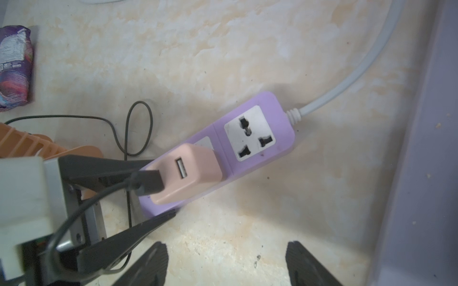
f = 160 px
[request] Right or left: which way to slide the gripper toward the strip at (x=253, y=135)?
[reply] right
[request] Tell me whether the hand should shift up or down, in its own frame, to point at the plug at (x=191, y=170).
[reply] up
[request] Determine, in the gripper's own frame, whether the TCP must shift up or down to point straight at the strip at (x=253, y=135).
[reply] up
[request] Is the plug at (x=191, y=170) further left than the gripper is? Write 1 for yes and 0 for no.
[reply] 1
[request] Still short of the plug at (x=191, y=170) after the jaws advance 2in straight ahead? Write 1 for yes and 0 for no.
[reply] 0
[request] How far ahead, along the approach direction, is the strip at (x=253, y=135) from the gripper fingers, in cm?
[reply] 5.4
